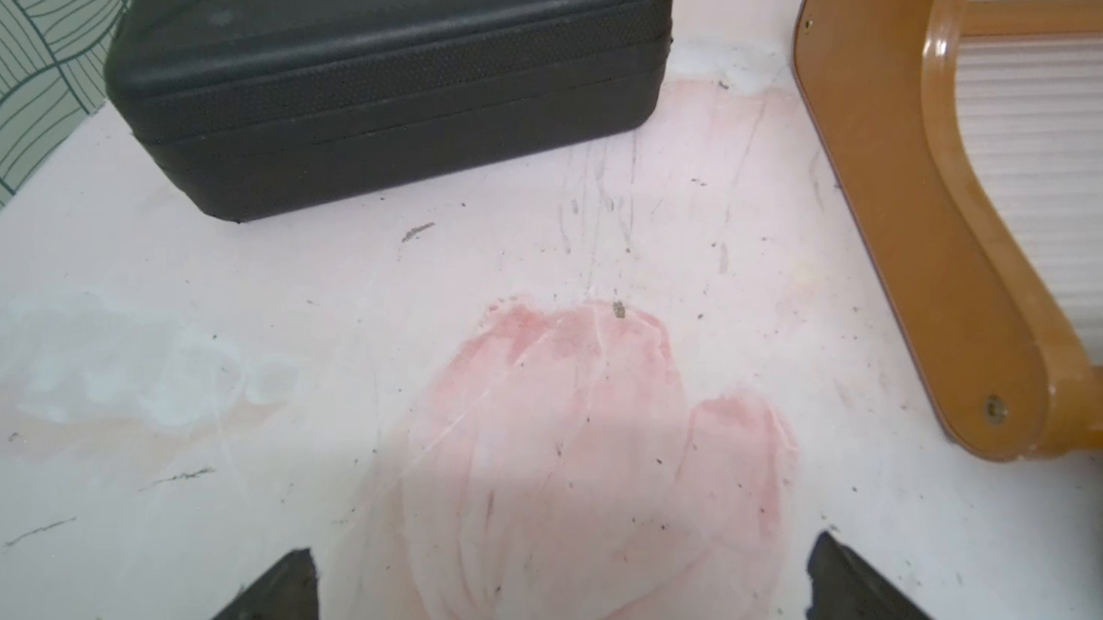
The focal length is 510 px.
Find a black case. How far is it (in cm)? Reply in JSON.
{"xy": [403, 17], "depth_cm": 16.2}
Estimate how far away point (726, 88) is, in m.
0.236
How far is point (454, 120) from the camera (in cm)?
18.7
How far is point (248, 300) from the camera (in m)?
0.181
